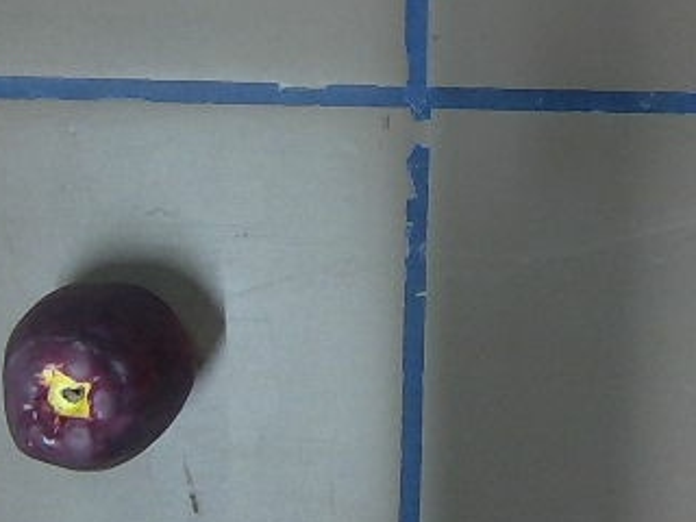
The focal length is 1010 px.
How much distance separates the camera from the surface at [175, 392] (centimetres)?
About 43.7 cm.
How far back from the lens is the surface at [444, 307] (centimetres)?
About 46.8 cm.
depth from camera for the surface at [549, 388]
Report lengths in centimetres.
About 47.3 cm.
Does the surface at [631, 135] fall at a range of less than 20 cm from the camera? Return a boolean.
False
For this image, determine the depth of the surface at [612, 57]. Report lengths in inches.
About 17.3 in.
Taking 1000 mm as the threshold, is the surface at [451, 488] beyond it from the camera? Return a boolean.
False
